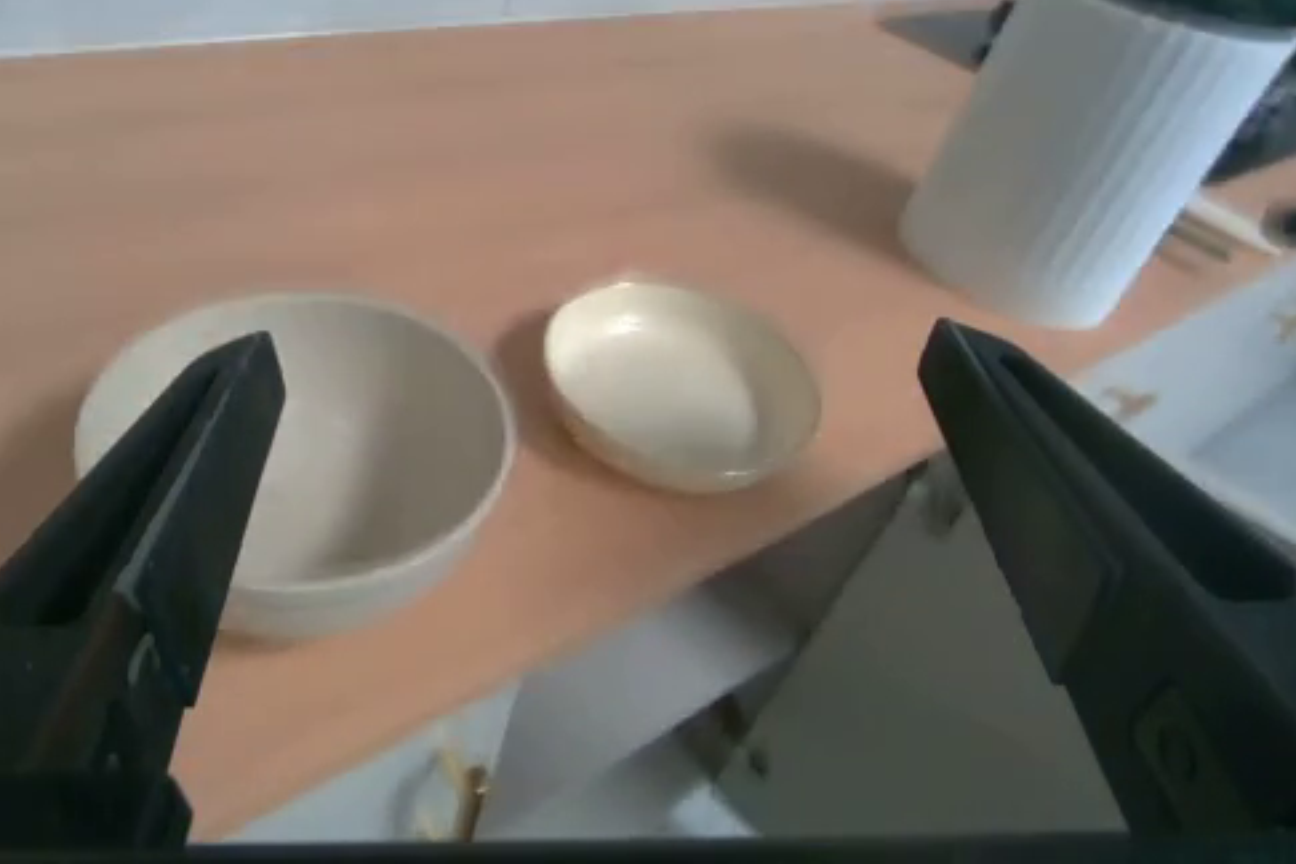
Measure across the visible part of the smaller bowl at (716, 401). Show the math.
Actual size ≈ 13.8 cm
Edges: (544, 344), (812, 434)
Size in the image = √((812 - 544)² + (434 - 344)²) = 283 px
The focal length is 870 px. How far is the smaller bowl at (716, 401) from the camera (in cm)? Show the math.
Depth = focal length · actual size / size in the image = 870 · 13.8 / 283 = 42.4 cm
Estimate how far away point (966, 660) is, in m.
0.64
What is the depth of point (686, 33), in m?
0.90
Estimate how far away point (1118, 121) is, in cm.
47.7
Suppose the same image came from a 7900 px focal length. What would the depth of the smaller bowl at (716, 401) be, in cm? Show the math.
Depth = focal length · actual size / size in the image = 7900 · 13.8 / 283 = 385.2 cm
